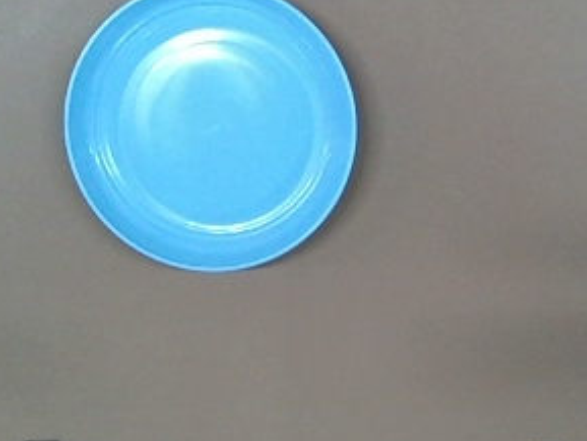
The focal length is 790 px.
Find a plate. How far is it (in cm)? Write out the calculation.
Position in the image: (210, 116)
Edges: (66, 126), (356, 126)
Size in pixels = 356 - 66 = 290 px
True size ≈ 19.9 cm
Depth = focal length * true size / size in pixels = 790 * 19.9 / 290 = 54.2 cm
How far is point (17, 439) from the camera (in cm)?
58.9
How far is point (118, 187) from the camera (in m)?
0.551
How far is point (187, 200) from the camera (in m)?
0.555
